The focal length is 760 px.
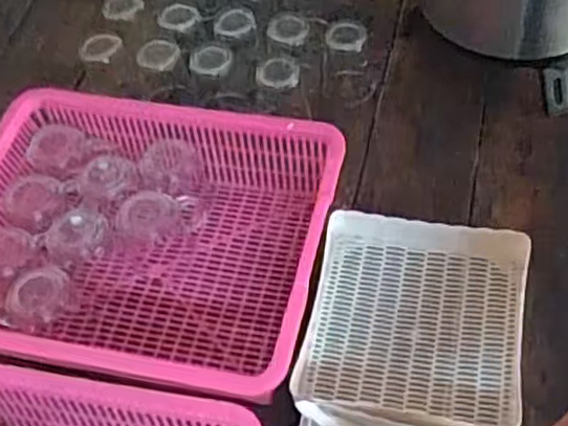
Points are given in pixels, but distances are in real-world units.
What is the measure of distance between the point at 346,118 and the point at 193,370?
0.45m

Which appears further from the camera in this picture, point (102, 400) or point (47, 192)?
point (47, 192)

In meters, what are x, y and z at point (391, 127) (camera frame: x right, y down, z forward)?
(0.140, -0.112, 0.975)

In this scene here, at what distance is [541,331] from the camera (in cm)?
76.7

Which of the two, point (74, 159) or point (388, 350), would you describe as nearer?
point (388, 350)

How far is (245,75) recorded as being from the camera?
3.154ft

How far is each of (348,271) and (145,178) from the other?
24.6cm

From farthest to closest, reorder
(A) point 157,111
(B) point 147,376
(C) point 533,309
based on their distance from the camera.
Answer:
(A) point 157,111, (C) point 533,309, (B) point 147,376

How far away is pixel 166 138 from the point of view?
34.48 inches

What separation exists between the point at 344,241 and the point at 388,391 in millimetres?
171

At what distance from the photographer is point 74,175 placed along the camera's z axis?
873 mm

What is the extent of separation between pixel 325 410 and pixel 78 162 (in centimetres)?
41.1

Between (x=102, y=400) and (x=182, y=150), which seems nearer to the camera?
(x=102, y=400)

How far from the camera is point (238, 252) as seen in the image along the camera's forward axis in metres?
0.86

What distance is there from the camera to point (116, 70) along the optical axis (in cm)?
96.2

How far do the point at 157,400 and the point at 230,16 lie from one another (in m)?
0.50

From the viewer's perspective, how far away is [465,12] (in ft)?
3.95

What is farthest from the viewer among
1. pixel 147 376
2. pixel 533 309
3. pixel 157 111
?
pixel 157 111

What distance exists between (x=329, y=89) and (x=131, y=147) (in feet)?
0.86

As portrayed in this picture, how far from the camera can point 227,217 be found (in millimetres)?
891

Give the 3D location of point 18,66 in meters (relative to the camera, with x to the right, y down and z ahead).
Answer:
(-0.348, -0.194, 1.020)

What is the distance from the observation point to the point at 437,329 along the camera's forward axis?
30.93 inches

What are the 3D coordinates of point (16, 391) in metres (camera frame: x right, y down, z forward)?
(-0.239, 0.160, 0.709)
